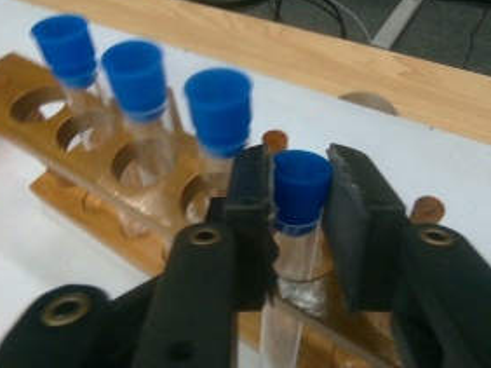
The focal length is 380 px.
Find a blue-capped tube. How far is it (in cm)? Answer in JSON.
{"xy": [60, 32], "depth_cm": 11.3}
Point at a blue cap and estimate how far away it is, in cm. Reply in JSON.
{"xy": [218, 86], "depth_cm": 7.9}
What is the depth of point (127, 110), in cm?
10.7
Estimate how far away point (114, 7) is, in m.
0.413
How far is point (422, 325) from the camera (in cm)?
6.5
